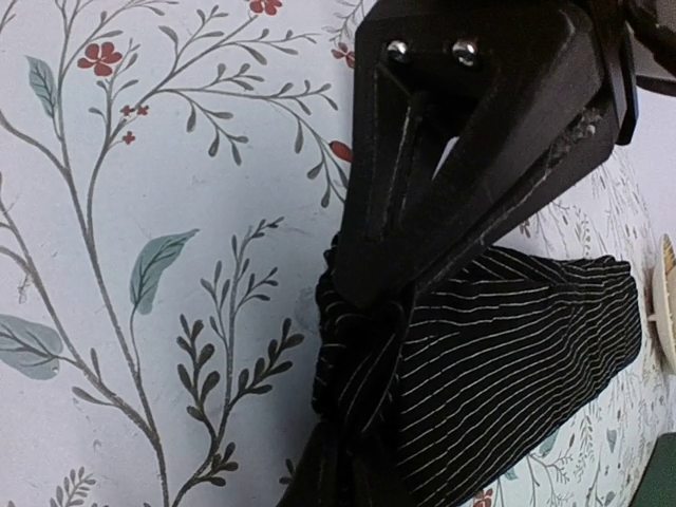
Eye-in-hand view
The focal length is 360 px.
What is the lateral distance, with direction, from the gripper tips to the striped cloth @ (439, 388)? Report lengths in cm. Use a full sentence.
To be in line with the striped cloth @ (439, 388), the fingertips should slide 3.2 centimetres to the right.
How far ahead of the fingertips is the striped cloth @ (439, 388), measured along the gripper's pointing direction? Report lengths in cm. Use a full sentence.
The forward offset of the striped cloth @ (439, 388) from the gripper's fingertips along the approach axis is 1.8 centimetres.
